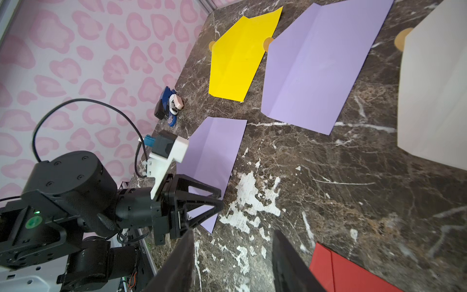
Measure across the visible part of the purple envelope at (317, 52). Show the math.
Physical size ≈ 14.8 cm
Opposite edges: (280, 34), (359, 72)
Size in the image = sqrt((359 - 280)^2 + (72 - 34)^2) = 88 px
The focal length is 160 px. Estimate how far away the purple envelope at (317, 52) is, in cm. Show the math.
Depth = focal length * physical size / size in the image = 160 * 14.8 / 88 = 26.9 cm
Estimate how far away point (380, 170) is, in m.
0.191
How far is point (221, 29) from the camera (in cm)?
52.4
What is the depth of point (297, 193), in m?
0.239
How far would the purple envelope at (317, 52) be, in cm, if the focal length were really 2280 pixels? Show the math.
Depth = focal length * physical size / size in the image = 2280 * 14.8 / 88 = 383.5 cm
